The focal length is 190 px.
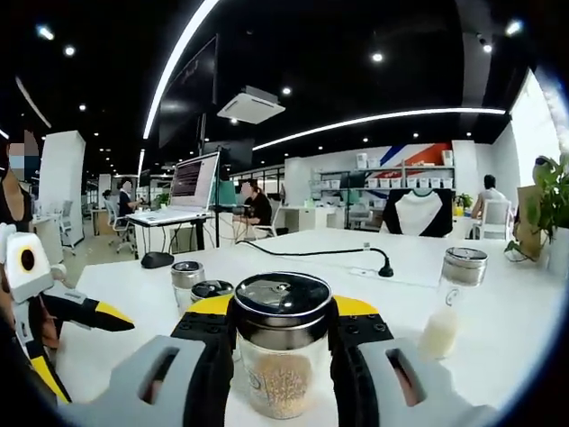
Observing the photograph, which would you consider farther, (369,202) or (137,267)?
(369,202)

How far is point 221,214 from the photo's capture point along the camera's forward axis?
7.052 ft

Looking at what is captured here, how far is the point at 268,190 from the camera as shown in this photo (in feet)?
19.50

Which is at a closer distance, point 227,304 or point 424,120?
point 227,304

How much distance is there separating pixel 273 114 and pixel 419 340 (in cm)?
358.7

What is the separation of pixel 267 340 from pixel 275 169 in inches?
235.48

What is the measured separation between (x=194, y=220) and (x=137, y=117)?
4.33 m

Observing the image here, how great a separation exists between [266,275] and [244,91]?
9.911 feet

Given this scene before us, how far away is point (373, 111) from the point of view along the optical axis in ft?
11.18

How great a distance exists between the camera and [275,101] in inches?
109.70

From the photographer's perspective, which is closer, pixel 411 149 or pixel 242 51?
pixel 242 51

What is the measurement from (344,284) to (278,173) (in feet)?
18.59

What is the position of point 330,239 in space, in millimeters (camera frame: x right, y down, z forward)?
(203, 112, 812)

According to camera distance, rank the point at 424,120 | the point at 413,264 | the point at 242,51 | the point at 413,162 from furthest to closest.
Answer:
the point at 413,162 → the point at 424,120 → the point at 242,51 → the point at 413,264

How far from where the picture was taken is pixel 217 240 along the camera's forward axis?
6.020 feet

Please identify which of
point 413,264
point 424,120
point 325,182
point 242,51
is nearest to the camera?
point 413,264

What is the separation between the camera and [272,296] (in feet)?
0.31

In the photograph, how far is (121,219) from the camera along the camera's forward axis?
97.20 inches

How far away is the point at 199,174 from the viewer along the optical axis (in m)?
0.72

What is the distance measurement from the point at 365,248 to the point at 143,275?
528 millimetres

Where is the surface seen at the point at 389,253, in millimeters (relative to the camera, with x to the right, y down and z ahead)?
(344, 132, 548)

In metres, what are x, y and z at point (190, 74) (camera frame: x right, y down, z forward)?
(-0.405, -0.601, 0.582)

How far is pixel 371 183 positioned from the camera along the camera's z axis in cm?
479.3
